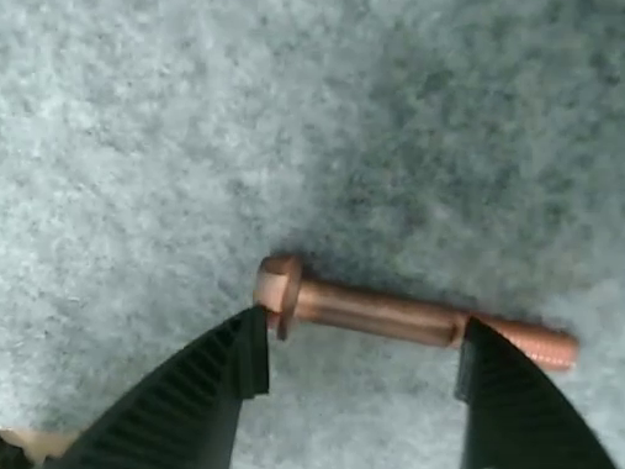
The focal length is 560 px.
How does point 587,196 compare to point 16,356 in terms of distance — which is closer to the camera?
point 587,196

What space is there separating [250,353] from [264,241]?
2.6 cm

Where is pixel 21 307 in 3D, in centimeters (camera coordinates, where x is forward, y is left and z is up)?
(15.7, 8.3, -2.1)

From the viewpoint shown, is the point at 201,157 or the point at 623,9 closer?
the point at 623,9

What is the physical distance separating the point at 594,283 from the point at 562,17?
5.5 cm

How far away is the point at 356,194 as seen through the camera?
11.3 centimetres

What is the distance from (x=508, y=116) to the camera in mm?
98

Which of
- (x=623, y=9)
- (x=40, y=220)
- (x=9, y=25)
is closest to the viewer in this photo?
(x=623, y=9)

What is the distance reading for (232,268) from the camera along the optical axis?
5.23 inches

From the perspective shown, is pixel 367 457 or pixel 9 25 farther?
pixel 367 457

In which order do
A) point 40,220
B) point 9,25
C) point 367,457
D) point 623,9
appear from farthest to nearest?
point 367,457 > point 40,220 > point 9,25 > point 623,9

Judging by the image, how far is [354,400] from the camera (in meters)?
0.155

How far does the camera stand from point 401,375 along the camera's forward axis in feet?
0.475

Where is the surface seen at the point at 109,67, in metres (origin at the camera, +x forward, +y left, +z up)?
(0.106, 0.039, 0.032)

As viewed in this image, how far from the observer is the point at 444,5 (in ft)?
0.290

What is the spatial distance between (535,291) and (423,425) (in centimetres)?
5.7

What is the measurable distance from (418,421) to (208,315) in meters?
0.065

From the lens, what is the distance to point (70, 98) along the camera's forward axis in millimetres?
112

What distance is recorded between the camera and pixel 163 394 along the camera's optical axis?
0.099 m

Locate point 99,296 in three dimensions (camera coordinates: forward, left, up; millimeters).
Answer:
(148, 57, -17)

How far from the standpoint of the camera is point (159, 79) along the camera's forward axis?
0.347ft

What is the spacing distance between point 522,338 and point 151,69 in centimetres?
9.5
